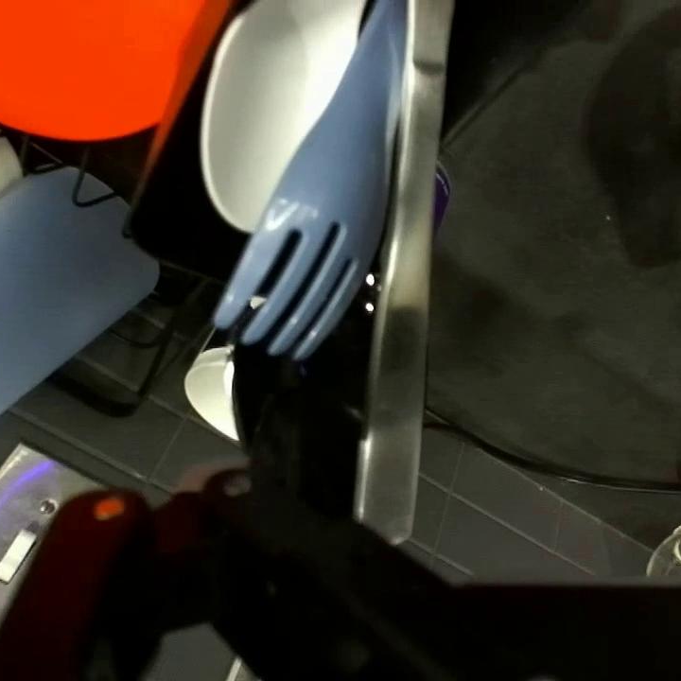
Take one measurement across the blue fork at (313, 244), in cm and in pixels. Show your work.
Actual size ≈ 6.9 cm
Opposite edges: (262, 345), (402, 71)
Size in pixels = √((402 - 262)² + (345 - 71)²) = 308 px
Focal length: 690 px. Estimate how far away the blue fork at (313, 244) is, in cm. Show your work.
Distance = focal length · actual size / size in pixels = 690 · 6.9 / 308 = 15.5 cm
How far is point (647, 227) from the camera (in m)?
0.34
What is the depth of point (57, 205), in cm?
35.1
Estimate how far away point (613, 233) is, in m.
0.35
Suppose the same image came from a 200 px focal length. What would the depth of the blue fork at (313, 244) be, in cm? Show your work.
Distance = focal length · actual size / size in pixels = 200 · 6.9 / 308 = 4.5 cm
